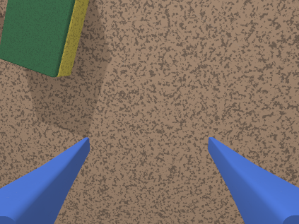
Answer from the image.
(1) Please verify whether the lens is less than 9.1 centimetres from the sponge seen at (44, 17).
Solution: no
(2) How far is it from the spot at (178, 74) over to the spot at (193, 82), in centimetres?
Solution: 1.8 centimetres
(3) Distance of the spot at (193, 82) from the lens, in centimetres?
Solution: 22.3 centimetres
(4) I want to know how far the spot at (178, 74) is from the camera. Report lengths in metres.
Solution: 0.223 metres
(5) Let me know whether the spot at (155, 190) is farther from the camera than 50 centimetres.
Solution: no
